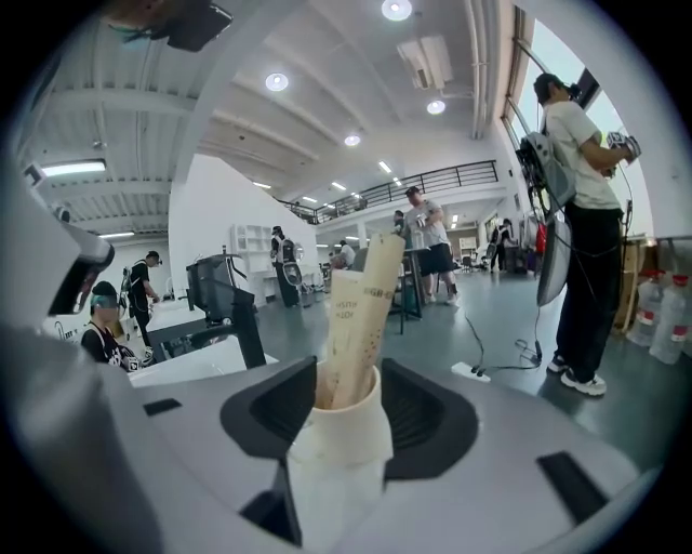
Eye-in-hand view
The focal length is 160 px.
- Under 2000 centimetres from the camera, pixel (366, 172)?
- yep
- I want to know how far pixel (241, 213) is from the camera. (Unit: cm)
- Relative to the camera, pixel (241, 213) sits at a depth of 334.6 centimetres.
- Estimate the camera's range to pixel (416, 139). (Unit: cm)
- Pixel (416, 139) lies at roughly 473.7 centimetres from the camera.
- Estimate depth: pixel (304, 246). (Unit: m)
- Relative to the camera, pixel (304, 246) sits at a depth of 5.056 metres.
